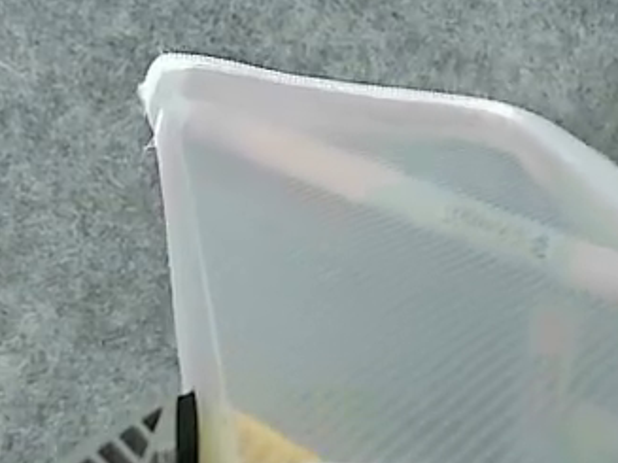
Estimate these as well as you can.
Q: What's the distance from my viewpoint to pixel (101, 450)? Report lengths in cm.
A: 8.4 cm
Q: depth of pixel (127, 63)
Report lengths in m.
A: 0.275 m
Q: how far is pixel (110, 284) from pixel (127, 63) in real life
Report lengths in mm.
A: 71 mm
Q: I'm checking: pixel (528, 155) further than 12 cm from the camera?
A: yes
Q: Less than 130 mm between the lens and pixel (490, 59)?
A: no
